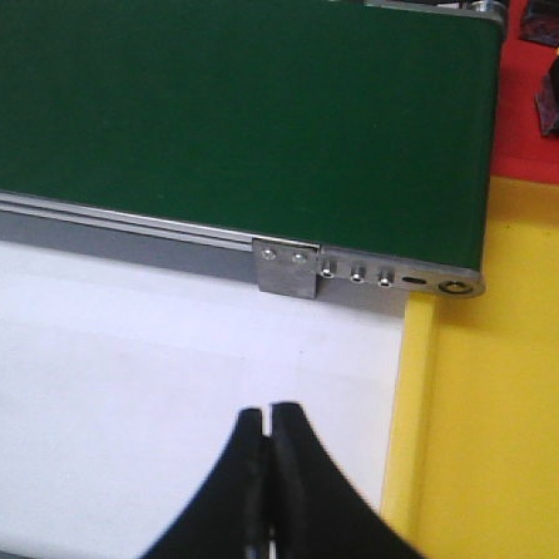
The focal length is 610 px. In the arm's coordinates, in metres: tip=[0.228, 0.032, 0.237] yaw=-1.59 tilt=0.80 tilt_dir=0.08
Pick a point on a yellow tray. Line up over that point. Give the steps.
Yellow tray: at (529, 463)
Where the gripper would land: (321, 527)
Gap right in the image ≈ 0.108 m
Gap up in the image ≈ 0.027 m
Image right, in the arm's axes = (cos(yaw), sin(yaw)) = (cos(-1.59), sin(-1.59)) = (-0.019, -1.000)
Image up, in the arm's axes = (-sin(yaw), cos(yaw)) = (1.000, -0.019)
Move = gap right * image right + gap up * image up = 0.108 * (-0.019, -1.000) + 0.027 * (1.000, -0.019) = (0.025, -0.109) m
Goal = tip + move = (0.228, 0.032) + (0.025, -0.109) = (0.253, -0.077) m
Length of the move = sqrt(0.025^2 + (-0.109)^2) = 0.112 m
Lined up to begin with (within 0.02 m)? 0.112 >= 0.02, so no
